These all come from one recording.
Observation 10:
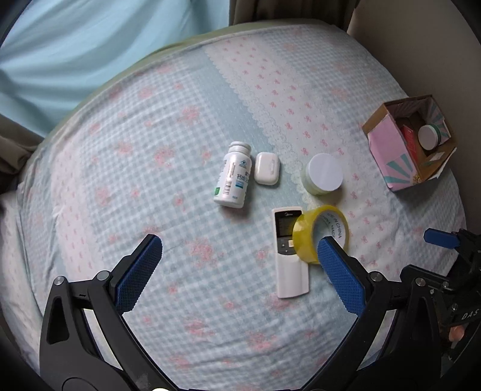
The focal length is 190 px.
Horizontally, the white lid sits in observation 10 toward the right.
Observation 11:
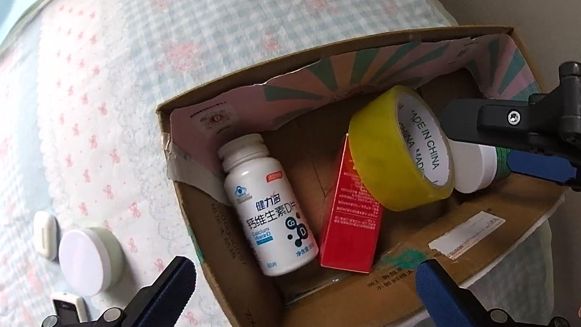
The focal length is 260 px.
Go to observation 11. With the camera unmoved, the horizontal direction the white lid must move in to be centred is left.
